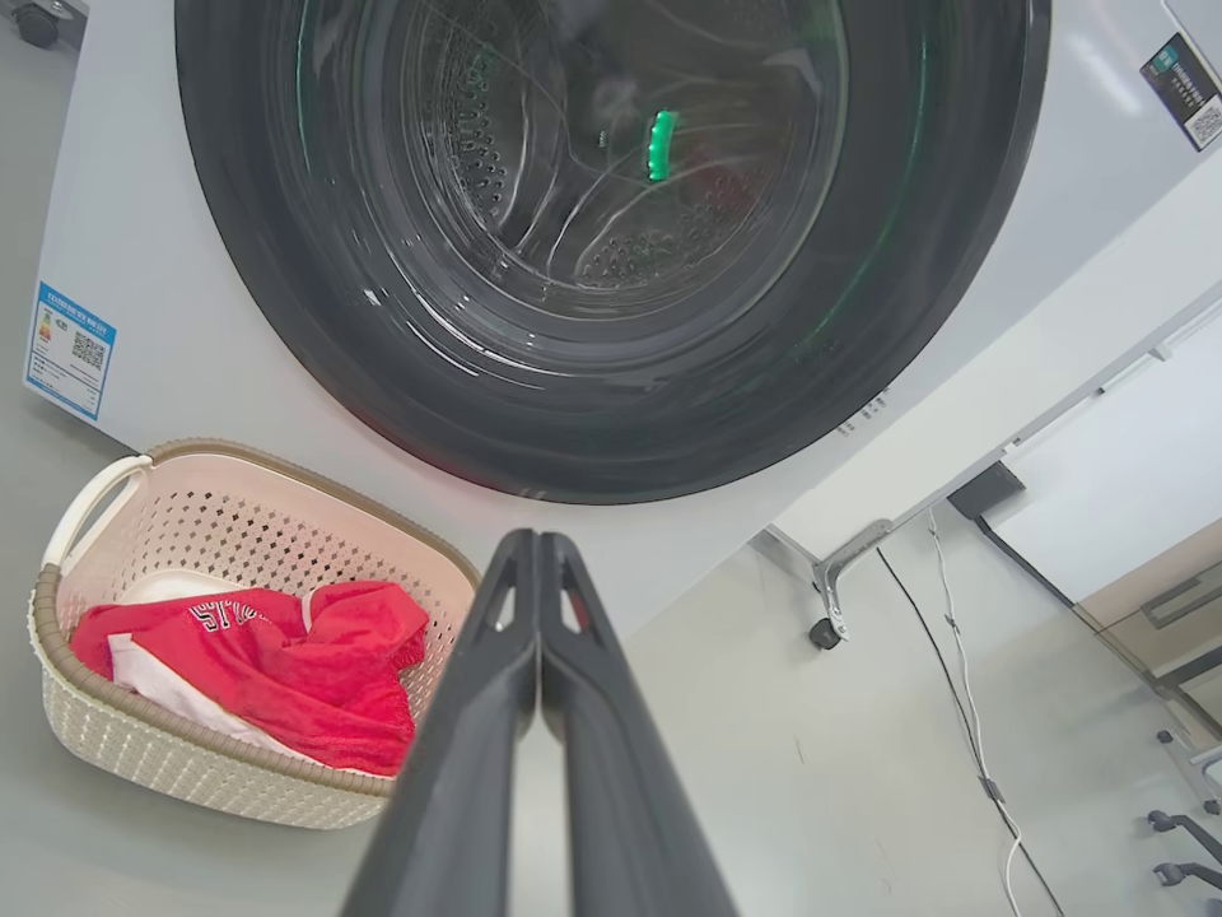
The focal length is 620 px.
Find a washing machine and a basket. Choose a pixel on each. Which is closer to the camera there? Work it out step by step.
Washing machine: at (551, 259), depth ≈ 39.3 cm
Basket: at (223, 520), depth ≈ 44.0 cm
Comparison: 39.3 < 44.0
Answer: washing machine
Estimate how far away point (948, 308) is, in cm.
32.4
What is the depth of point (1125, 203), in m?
0.315
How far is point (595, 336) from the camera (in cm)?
39.7
